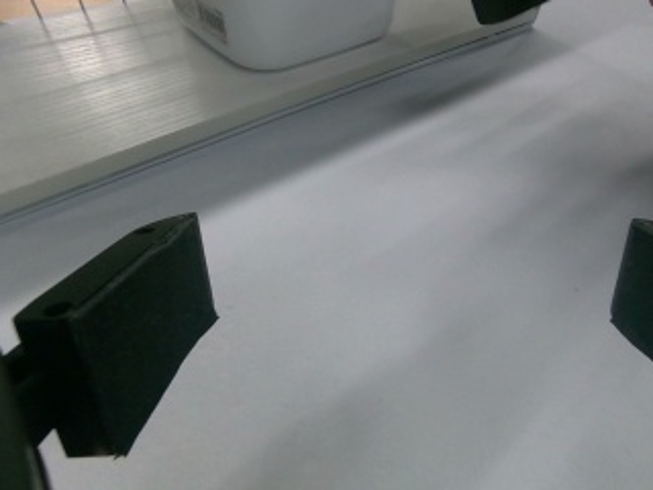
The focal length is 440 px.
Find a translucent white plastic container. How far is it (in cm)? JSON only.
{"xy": [272, 35], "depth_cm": 22.9}
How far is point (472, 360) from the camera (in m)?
0.161
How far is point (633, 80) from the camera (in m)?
0.321
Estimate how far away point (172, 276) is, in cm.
8.2
